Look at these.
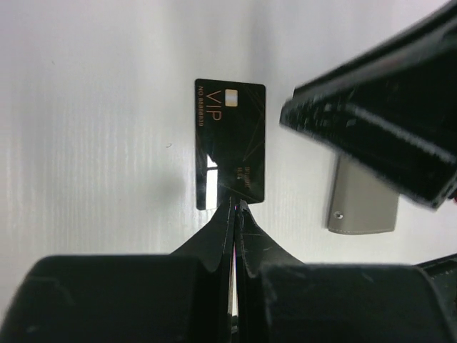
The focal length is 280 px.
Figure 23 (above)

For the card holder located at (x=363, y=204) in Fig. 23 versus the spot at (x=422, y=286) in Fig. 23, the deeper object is the card holder located at (x=363, y=204) in Fig. 23.
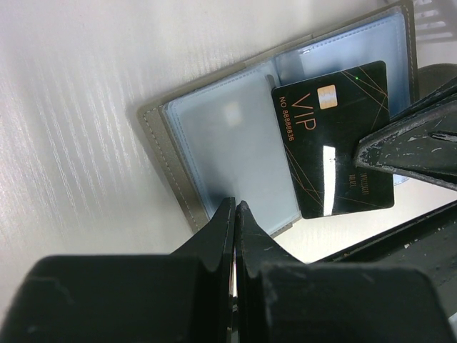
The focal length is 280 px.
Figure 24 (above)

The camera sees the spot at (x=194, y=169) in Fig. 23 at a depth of 0.180 m.
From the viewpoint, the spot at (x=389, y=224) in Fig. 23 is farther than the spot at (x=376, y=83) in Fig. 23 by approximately 0.149 m.
